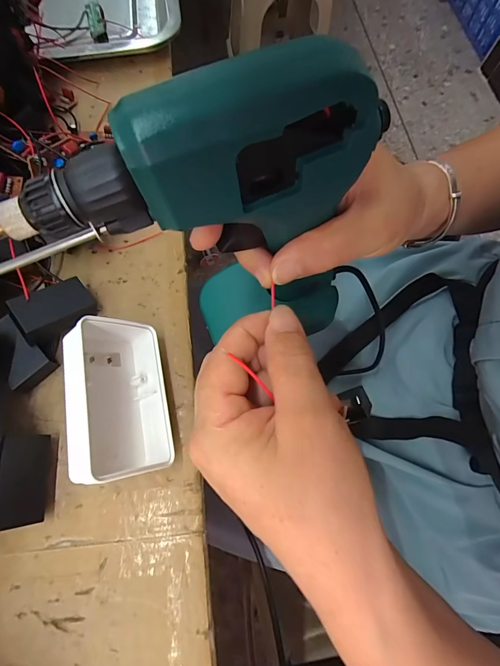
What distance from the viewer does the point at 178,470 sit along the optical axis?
0.220 meters

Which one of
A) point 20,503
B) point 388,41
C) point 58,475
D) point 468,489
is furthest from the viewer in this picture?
point 388,41

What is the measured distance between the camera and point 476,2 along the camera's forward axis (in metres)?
1.431

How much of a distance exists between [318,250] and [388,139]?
1.458 metres

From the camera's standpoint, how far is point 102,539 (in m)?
0.207

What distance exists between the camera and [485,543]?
30.3cm

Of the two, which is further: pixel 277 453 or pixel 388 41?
pixel 388 41

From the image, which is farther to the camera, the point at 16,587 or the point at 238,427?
the point at 16,587

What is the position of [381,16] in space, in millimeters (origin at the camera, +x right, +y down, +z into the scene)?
(607, -1487, 1564)

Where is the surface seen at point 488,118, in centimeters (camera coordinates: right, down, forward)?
(92.4, -84.5, 136.8)

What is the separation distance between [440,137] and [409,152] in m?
0.162

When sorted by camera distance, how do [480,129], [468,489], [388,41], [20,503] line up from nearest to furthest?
[20,503] < [468,489] < [480,129] < [388,41]

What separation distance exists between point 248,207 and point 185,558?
0.197 m

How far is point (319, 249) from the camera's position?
162mm

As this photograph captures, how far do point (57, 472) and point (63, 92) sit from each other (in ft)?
1.099

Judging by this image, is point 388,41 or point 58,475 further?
point 388,41

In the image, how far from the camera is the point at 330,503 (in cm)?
12.9

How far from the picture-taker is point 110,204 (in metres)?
0.109

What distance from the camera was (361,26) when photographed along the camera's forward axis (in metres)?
1.585

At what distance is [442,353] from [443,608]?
7.91 inches

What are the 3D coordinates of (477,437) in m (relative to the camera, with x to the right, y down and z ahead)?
(0.178, 0.081, 0.296)

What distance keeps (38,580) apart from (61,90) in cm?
39.2

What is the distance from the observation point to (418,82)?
145.1 centimetres
